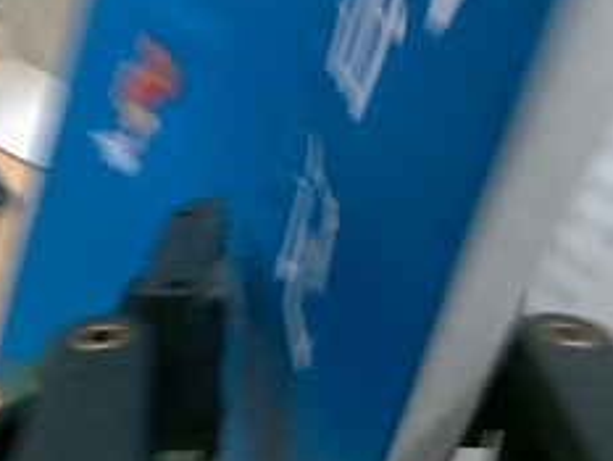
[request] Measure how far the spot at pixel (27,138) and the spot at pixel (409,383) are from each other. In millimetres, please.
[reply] Roughly 353mm.
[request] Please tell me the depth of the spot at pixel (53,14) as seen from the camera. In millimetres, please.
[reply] Roughly 380mm.
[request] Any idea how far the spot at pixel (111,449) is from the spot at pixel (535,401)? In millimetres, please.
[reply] Around 47mm.
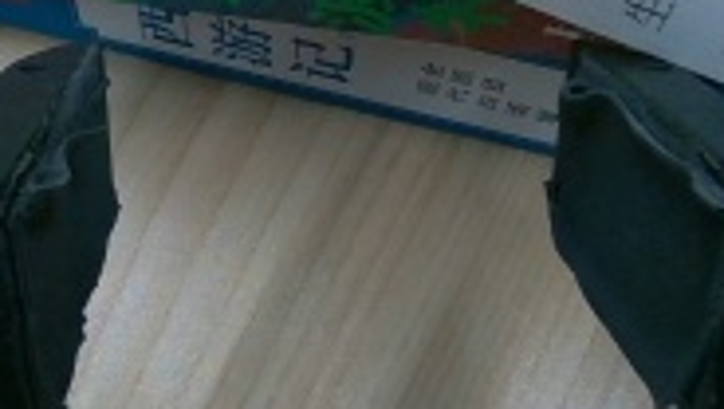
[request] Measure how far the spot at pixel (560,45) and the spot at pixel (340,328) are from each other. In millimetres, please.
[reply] Roughly 57mm.
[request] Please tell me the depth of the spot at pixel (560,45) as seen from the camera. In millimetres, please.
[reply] Roughly 99mm.
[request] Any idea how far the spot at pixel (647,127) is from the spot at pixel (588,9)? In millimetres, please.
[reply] Around 13mm.
